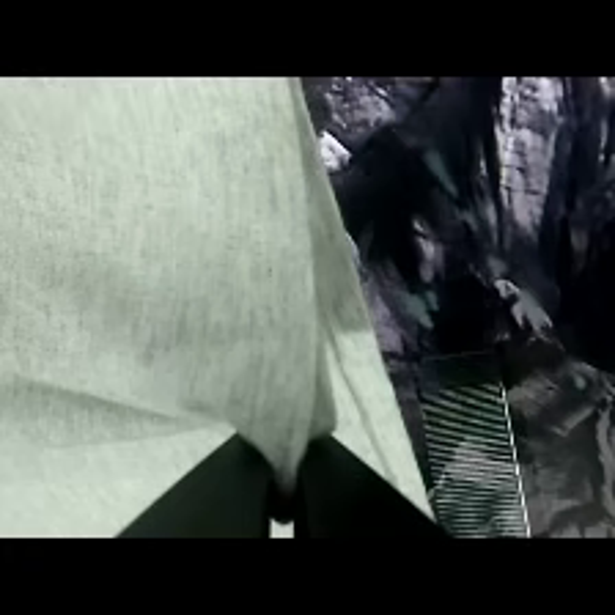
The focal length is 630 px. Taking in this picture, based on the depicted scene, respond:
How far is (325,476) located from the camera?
122 millimetres

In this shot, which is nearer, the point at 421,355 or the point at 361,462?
the point at 361,462

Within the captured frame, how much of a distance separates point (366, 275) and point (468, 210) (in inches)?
1.46

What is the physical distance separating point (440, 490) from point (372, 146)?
0.148 meters

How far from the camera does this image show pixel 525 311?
0.668 ft

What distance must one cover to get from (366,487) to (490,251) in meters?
0.106

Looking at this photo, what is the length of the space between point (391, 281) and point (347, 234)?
22mm

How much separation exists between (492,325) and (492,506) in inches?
3.65

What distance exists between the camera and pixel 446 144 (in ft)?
0.575

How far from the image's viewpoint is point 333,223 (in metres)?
0.193

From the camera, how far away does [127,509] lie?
0.834 ft

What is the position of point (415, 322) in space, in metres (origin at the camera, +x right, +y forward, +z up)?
(0.050, 0.212, 0.006)

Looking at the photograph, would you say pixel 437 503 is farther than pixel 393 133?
Yes

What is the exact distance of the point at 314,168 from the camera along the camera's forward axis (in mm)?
184

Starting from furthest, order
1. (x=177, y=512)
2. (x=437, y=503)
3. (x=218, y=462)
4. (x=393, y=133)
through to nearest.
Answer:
(x=437, y=503) > (x=393, y=133) > (x=218, y=462) > (x=177, y=512)

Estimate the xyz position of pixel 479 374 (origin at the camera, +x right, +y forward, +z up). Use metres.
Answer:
(0.074, 0.222, -0.012)

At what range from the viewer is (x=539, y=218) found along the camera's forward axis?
7.25 inches

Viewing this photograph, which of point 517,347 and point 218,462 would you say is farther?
point 517,347

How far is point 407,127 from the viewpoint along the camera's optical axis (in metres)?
0.174

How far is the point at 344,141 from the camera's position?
0.179 meters

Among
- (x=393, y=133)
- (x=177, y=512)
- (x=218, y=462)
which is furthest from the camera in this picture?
(x=393, y=133)

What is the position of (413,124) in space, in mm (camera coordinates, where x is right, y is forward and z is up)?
(40, 174, 60)
